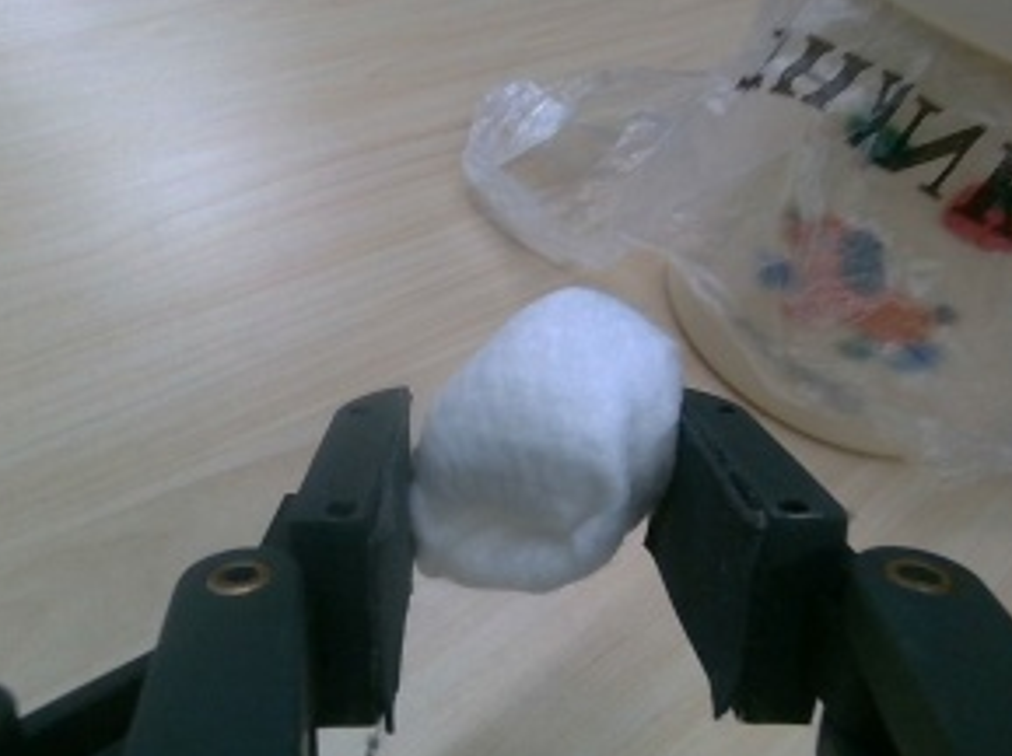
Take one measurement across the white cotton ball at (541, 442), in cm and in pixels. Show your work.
Actual span: about 3.1 cm
Opposite edges: (432, 404), (667, 486)
Span in the image = sqrt((667 - 432)^2 + (486 - 404)^2) = 249 px
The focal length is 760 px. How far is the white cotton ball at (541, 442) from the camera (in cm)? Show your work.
Depth = focal length * actual span / span in the image = 760 * 3.1 / 249 = 9.5 cm
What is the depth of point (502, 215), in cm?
28.5
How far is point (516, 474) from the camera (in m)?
0.090
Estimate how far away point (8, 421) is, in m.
0.206
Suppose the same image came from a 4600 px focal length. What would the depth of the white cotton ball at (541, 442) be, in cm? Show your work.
Depth = focal length * actual span / span in the image = 4600 * 3.1 / 249 = 57.3 cm
